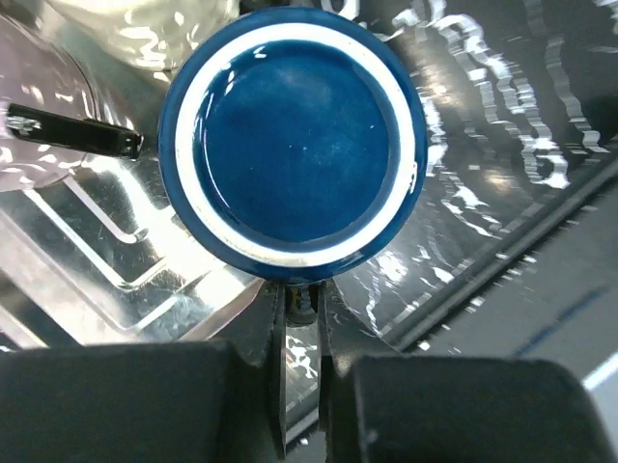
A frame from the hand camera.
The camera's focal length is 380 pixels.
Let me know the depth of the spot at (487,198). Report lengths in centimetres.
26.1 cm.

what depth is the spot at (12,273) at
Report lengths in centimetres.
22.5 cm.

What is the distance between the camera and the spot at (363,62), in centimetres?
10.5 cm.

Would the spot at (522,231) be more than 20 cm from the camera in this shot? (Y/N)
Y.

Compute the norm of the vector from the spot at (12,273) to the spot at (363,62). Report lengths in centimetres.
24.0 cm.

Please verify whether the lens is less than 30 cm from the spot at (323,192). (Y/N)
Y.

